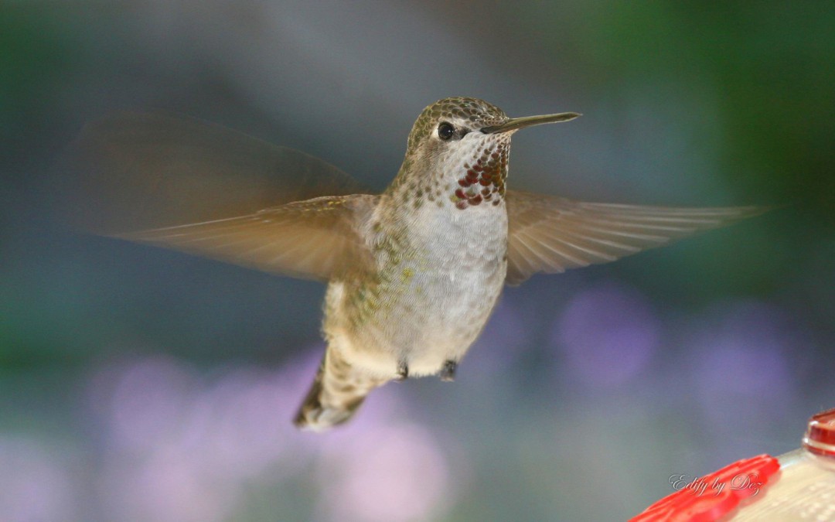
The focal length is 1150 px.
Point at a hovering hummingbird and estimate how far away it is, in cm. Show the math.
Position in the image: (369, 238)
Edge pixels: (83, 188), (754, 213)
Size in pixels = sqrt((754 - 83)^2 + (213 - 188)^2) = 671 px
True size ≈ 10.5 cm
Distance from the camera = focal length * true size / size in pixels = 1150 * 10.5 / 671 = 18.0 cm
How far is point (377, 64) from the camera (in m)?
0.270
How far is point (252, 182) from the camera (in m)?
0.174
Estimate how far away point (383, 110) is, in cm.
27.4
